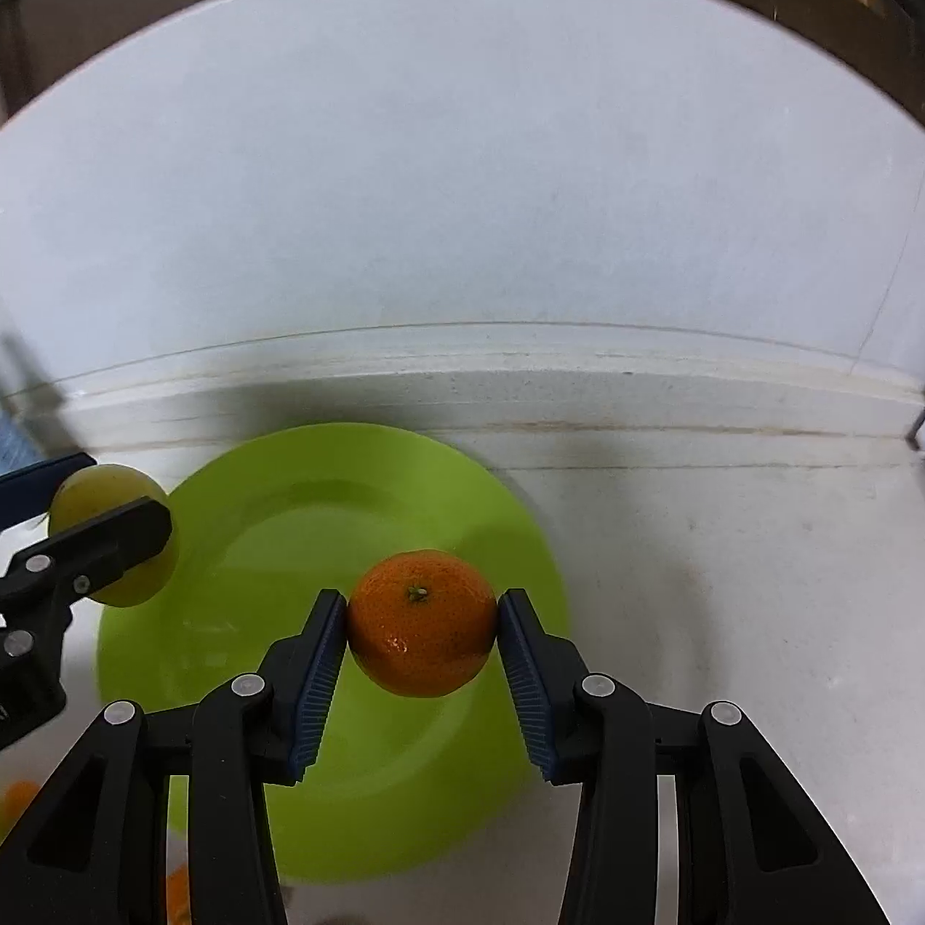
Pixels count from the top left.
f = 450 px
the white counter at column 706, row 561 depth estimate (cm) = 19.4
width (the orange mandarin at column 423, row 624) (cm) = 3.8
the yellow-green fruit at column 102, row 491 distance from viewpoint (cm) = 11.8
